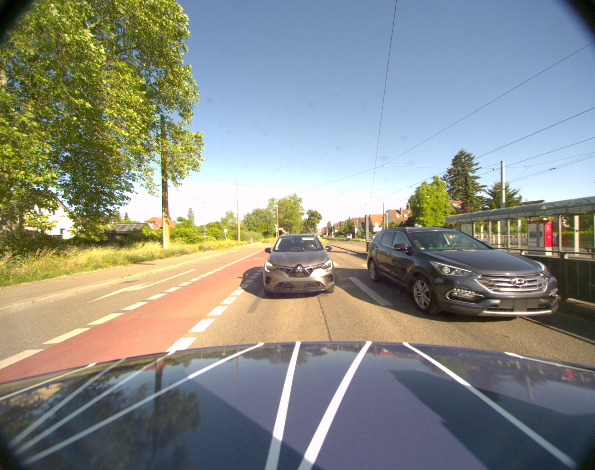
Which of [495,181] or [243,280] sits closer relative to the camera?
[243,280]

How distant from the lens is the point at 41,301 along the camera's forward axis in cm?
559

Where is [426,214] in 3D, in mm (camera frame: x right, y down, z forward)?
(23918, -4282, 39018)

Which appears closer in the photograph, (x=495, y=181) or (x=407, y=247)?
(x=407, y=247)

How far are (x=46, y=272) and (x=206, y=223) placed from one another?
33405 millimetres

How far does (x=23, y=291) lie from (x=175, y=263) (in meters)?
6.24

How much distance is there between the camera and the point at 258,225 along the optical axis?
202ft

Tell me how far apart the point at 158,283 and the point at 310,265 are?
653 centimetres

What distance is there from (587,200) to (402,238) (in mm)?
11938

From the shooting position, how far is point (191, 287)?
23.1 feet

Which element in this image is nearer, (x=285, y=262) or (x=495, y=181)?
(x=285, y=262)

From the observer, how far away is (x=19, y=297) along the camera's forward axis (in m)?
5.94

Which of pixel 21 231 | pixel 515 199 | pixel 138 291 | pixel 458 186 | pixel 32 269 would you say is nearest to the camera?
pixel 138 291

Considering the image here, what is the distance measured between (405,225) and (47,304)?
171 feet

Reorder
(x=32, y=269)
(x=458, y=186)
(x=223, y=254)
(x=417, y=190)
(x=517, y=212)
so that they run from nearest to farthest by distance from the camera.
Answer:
(x=32, y=269)
(x=517, y=212)
(x=223, y=254)
(x=417, y=190)
(x=458, y=186)

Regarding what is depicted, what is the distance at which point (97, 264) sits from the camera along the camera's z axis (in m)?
9.62

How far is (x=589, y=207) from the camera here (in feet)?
30.8

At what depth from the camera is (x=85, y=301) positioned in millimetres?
5906

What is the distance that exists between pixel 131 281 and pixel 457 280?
10426 mm

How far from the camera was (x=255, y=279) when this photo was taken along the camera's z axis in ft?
26.3

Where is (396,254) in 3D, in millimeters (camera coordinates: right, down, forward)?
(2175, 383, 4646)

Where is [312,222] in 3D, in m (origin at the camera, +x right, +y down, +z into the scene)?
(4.06, -4.55, 61.90)

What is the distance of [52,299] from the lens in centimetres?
584
